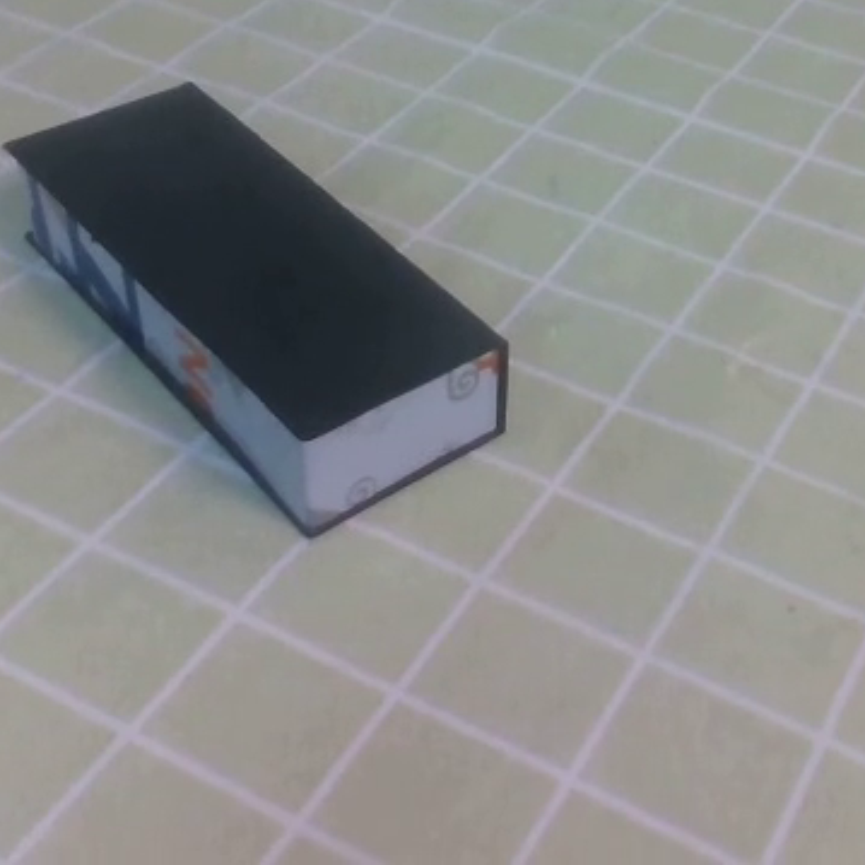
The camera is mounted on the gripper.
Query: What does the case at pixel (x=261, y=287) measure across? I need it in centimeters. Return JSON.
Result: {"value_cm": 7.2}
